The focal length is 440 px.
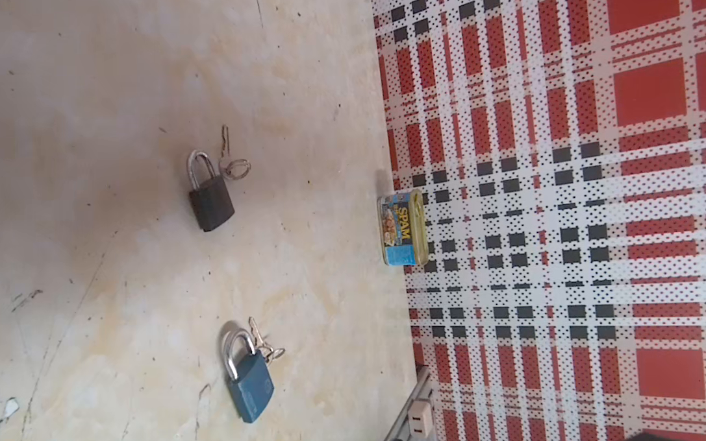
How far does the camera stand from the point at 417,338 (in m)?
0.813

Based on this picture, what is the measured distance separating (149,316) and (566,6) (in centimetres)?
68.7

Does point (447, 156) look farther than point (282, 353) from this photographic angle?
Yes

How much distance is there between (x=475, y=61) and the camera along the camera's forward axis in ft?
2.410

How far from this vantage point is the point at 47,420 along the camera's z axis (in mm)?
177

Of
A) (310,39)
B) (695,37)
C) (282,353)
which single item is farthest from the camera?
(695,37)

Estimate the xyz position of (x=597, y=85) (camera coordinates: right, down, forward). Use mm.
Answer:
(324, -169, 687)

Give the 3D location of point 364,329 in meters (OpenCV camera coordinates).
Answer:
(0.011, 0.128, 0.551)

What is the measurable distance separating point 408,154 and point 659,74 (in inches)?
12.95

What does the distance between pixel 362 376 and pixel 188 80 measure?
1.236 feet

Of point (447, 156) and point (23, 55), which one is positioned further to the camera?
point (447, 156)

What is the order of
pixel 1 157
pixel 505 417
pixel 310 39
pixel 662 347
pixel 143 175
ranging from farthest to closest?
1. pixel 505 417
2. pixel 662 347
3. pixel 310 39
4. pixel 143 175
5. pixel 1 157

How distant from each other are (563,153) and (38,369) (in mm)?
705

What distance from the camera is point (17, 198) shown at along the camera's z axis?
17.8 centimetres

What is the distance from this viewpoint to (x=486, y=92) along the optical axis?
0.734 meters

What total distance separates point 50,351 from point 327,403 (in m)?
0.304

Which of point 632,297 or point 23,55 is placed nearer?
point 23,55

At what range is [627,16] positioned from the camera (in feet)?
2.194

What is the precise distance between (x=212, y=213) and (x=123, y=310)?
0.290 feet

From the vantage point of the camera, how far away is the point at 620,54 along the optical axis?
676mm

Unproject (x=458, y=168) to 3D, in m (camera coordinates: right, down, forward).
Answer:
(0.162, -0.075, 0.759)

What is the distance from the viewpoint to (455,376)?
0.796 metres

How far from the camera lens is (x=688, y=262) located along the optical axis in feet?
2.205
